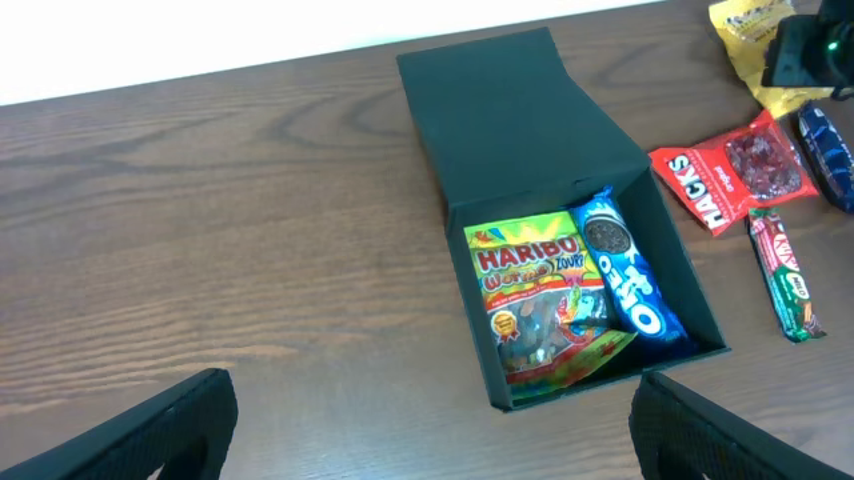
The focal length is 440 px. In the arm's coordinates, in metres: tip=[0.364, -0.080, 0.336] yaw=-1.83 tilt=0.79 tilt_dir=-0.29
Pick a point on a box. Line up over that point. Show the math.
Box: pixel (526, 147)
Spot straight below the gripper: (415, 389)
Offset right in the image ≈ 0.105 m
Offset up in the image ≈ 0.235 m
Image right, in the arm's axes = (cos(yaw), sin(yaw)) = (cos(-1.83), sin(-1.83)) = (-0.256, -0.967)
Image up, in the arm's axes = (-sin(yaw), cos(yaw)) = (0.967, -0.256)
Move = offset right * image right + offset up * image up = 0.105 * (-0.256, -0.967) + 0.235 * (0.967, -0.256) = (0.200, -0.162) m
Goal = tip + move = (0.364, -0.080) + (0.200, -0.162) = (0.564, -0.242) m
Distance to move = sqrt(0.200^2 + (-0.162)^2) = 0.257 m
Lined up already (within 0.02 m)? 0.257 >= 0.02, so no
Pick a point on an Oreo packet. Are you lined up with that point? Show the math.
Oreo packet: pixel (647, 318)
Spot straight below the gripper: (415, 389)
Offset right in the image ≈ 0.216 m
Offset up in the image ≈ 0.067 m
Image right, in the arm's axes = (cos(yaw), sin(yaw)) = (cos(-1.83), sin(-1.83)) = (-0.256, -0.967)
Image up, in the arm's axes = (-sin(yaw), cos(yaw)) = (0.967, -0.256)
Move = offset right * image right + offset up * image up = 0.216 * (-0.256, -0.967) + 0.067 * (0.967, -0.256) = (0.009, -0.226) m
Goal = tip + move = (0.364, -0.080) + (0.009, -0.226) = (0.373, -0.306) m
Distance to move = sqrt(0.009^2 + (-0.226)^2) = 0.226 m
Lined up (within 0.02 m)? 0.226 >= 0.02, so no
